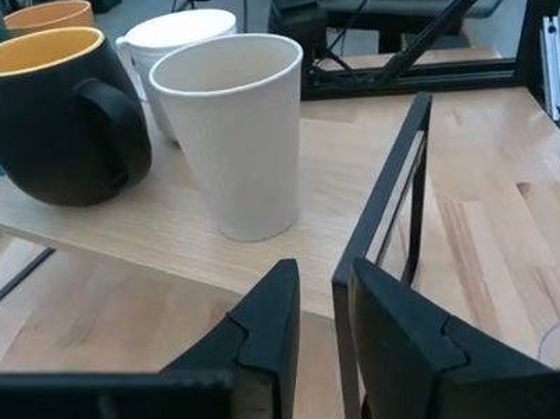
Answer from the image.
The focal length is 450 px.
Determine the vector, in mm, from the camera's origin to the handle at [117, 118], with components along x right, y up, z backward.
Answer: (-97, 50, -263)
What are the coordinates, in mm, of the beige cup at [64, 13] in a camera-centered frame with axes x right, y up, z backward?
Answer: (-199, 175, -408)
